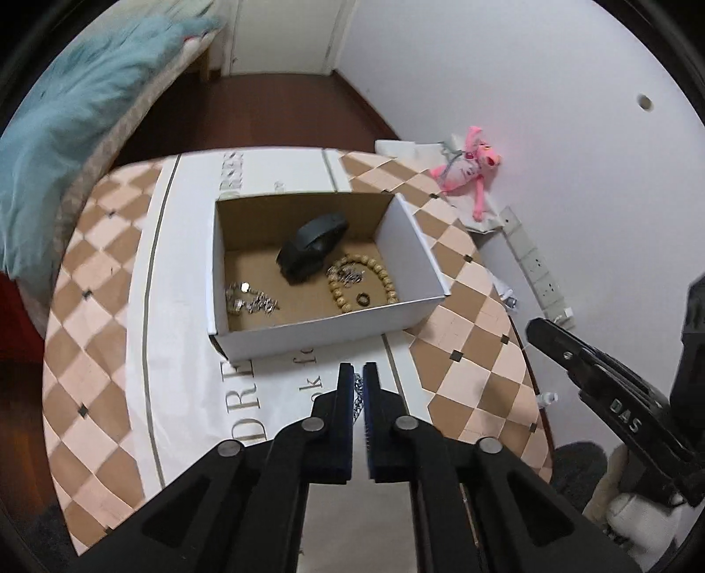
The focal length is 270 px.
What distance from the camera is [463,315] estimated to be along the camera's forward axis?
296 mm

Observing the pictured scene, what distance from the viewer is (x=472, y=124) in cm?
77.8

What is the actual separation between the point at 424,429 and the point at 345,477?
2.8cm

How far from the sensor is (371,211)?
0.267 meters

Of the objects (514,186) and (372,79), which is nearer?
(514,186)

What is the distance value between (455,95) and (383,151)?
41.1cm

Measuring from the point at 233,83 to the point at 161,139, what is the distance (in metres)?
0.881

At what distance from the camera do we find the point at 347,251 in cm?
28.9

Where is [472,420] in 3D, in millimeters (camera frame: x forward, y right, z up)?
(238, 120, -123)

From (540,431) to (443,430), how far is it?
0.157 meters

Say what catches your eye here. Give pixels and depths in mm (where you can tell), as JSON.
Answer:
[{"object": "black watch", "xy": [313, 247], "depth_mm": 232}, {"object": "silver chain", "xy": [359, 392]}, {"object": "wooden bead bracelet", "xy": [387, 282]}, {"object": "dark ring", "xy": [363, 299]}, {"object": "open white cardboard box", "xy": [317, 335], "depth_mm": 200}]

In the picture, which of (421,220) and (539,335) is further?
(421,220)

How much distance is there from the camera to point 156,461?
5.70 inches

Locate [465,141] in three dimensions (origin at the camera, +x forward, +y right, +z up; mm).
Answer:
(752, 380, 540)

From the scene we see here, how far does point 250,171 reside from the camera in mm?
315

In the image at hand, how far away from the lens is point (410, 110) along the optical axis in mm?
1069

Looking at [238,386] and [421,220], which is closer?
[238,386]

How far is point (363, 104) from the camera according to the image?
1.441 m
